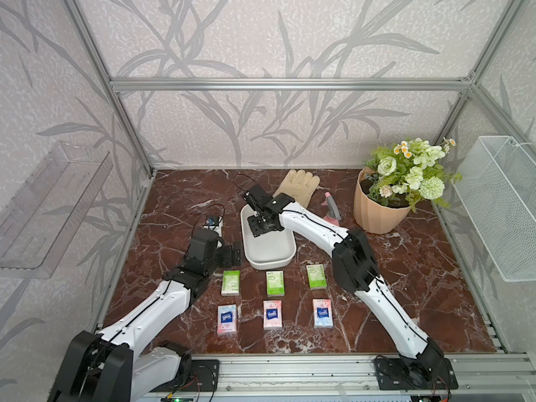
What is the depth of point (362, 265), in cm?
65.7
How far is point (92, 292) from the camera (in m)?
0.902
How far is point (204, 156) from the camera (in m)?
1.226
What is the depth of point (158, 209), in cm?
110.0
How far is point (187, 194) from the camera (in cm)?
114.8
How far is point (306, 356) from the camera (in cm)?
78.6
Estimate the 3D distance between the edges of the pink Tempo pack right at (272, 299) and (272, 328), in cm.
7.6
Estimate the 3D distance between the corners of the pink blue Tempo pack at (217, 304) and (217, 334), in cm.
7.8
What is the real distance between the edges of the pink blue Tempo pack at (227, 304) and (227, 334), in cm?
7.7
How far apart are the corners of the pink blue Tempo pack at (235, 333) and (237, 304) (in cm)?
7.5
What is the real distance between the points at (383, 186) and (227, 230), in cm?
54.7
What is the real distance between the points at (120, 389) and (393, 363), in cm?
65.5
